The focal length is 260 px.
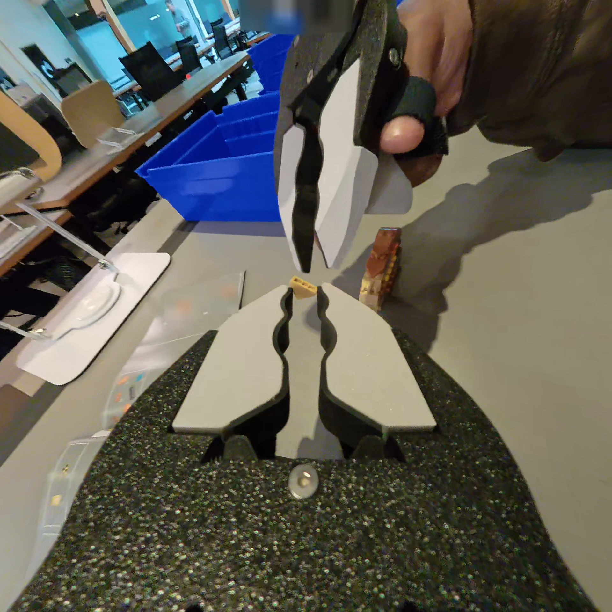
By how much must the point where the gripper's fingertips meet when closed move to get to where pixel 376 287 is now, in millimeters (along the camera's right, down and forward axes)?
(59, -6, 68)

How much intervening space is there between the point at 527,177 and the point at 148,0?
7.942 meters

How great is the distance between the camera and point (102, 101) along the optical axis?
1476mm

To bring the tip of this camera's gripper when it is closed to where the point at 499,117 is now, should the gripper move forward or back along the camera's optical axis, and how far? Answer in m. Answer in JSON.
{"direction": "forward", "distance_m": 0.065}

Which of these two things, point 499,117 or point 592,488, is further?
point 499,117

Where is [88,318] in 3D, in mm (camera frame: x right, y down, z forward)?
(-313, 19, 370)

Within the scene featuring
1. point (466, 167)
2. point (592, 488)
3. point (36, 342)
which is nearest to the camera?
point (592, 488)

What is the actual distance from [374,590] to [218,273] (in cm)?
35.4

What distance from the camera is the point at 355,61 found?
0.116m

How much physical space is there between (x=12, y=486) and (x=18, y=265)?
158.2 cm

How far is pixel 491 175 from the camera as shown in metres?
0.299

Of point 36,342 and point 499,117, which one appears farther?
point 36,342

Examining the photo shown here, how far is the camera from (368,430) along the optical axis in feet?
0.212

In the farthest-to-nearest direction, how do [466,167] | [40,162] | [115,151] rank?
[115,151] > [40,162] > [466,167]

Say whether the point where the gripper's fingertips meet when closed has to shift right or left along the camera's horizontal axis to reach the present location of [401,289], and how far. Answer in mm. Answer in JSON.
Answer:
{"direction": "right", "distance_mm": 93}

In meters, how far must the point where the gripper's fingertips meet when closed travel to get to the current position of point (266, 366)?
0.071

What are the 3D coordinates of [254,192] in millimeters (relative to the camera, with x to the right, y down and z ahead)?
(-68, -151, 343)

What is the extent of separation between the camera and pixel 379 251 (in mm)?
219

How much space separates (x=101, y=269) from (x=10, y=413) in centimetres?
24.8

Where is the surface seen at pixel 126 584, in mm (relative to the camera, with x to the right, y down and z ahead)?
(-27, 42, 38)

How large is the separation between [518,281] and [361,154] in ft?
0.620

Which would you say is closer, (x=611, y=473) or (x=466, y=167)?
(x=611, y=473)

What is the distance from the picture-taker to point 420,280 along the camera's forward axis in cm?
24.5

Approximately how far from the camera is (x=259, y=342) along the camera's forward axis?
8.9cm

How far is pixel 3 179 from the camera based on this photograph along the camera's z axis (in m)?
0.321

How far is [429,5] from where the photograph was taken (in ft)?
0.478

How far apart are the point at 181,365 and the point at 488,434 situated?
8.6 cm
